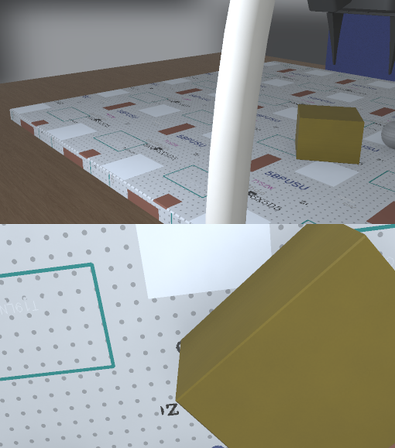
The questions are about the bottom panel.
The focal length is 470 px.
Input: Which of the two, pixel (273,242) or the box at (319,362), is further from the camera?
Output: pixel (273,242)
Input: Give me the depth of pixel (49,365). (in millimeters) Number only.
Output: 303
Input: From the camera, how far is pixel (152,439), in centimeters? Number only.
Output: 32.4
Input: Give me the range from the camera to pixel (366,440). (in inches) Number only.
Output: 9.0
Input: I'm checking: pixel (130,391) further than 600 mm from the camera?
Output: No
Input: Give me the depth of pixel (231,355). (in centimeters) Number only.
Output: 21.3
